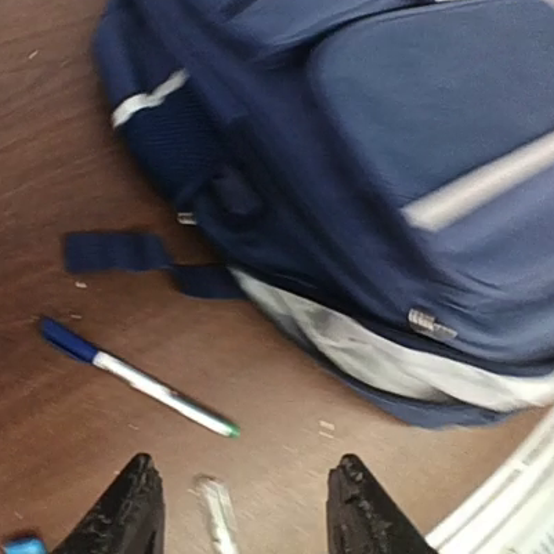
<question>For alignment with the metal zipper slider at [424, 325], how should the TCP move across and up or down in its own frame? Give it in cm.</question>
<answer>Move the gripper 7.6 centimetres right and 2.4 centimetres down.</answer>
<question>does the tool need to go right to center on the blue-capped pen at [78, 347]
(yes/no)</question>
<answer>no</answer>
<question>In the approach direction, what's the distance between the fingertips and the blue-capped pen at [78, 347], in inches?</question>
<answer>6.1 inches in the pointing direction.</answer>
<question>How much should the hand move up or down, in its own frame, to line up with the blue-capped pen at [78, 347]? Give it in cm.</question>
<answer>The TCP, moving up or down in the gripper's frame to center on the blue-capped pen at [78, 347], needs to go 8.8 centimetres down.</answer>
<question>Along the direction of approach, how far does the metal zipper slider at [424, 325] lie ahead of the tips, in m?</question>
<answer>About 0.091 metres along the axis.</answer>
